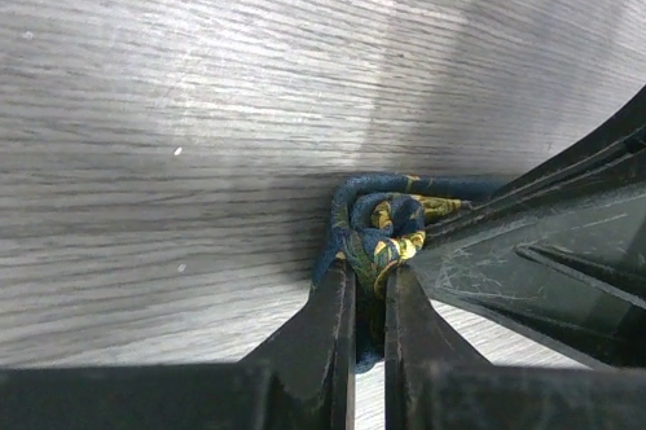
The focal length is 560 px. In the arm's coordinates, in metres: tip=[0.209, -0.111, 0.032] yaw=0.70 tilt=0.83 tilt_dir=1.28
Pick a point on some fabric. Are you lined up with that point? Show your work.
Fabric: at (386, 206)
Where the gripper would land if it went straight down: (316, 240)
Offset right in the picture ~ 0.013 m
Offset up in the picture ~ 0.012 m
Picture right, in the arm's axes = (cos(yaw), sin(yaw)) = (cos(0.70), sin(0.70)) = (0.765, 0.644)
Picture up, in the arm's axes = (-sin(yaw), cos(yaw)) = (-0.644, 0.765)
Move = offset right * picture right + offset up * picture up = 0.013 * (0.765, 0.644) + 0.012 * (-0.644, 0.765) = (0.002, 0.018) m
Goal = tip + move = (0.209, -0.111) + (0.002, 0.018) = (0.211, -0.093) m
Distance to move = sqrt(0.002**2 + 0.018**2) = 0.018 m
Lined up (within 0.02 m)? 0.018 < 0.02, so yes
